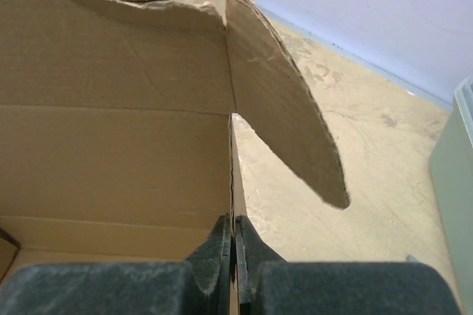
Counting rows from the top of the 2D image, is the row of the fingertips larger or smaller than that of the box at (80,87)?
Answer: larger
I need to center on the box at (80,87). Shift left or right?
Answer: left
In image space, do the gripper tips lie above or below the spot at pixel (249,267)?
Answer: above
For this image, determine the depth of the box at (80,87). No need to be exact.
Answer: 12 centimetres
